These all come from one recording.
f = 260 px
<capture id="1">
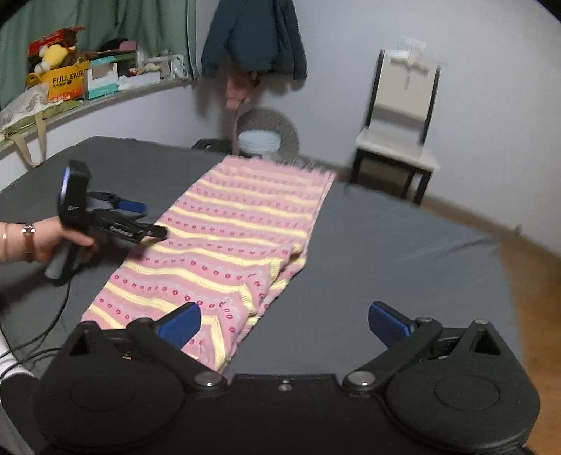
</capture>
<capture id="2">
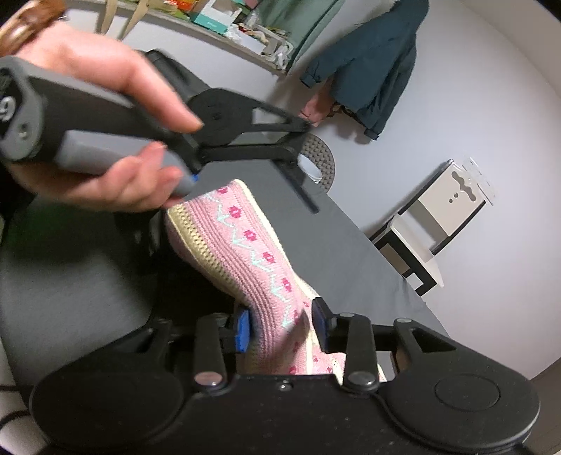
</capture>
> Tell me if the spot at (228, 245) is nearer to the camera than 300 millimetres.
Yes.
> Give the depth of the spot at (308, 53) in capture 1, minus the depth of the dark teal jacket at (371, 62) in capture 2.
271 millimetres.
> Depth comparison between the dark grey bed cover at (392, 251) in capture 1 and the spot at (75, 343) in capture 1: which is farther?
The dark grey bed cover at (392, 251) in capture 1.
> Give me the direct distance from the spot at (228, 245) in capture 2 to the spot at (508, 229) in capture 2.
1921 millimetres.
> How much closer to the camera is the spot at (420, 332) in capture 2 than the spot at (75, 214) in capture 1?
169 millimetres.
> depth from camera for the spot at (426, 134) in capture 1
1286 millimetres.
